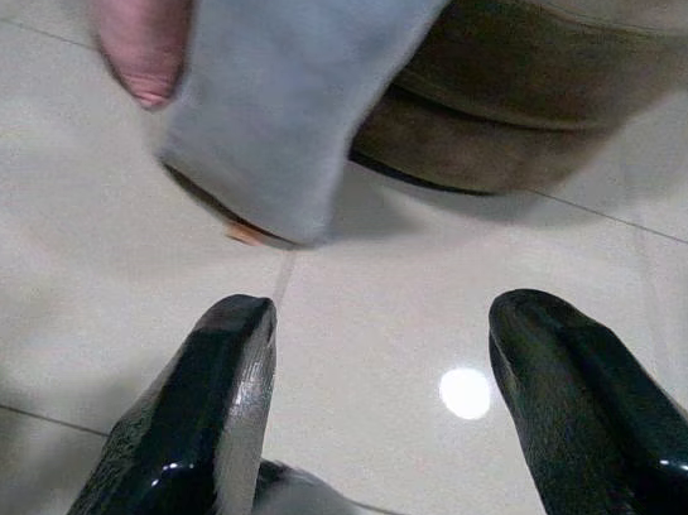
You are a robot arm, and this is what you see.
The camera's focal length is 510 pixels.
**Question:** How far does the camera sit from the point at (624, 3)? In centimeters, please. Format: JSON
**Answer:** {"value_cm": 52.8}

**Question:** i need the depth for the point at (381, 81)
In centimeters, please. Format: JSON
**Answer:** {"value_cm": 52.7}

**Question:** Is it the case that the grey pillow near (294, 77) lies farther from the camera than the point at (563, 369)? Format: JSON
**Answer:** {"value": true}

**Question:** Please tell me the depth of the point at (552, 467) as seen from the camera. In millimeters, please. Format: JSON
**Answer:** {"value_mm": 78}

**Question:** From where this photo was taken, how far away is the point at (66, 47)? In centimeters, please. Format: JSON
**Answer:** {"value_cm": 83.7}

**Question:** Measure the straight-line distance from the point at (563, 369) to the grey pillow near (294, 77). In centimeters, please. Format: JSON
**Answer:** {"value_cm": 47.9}

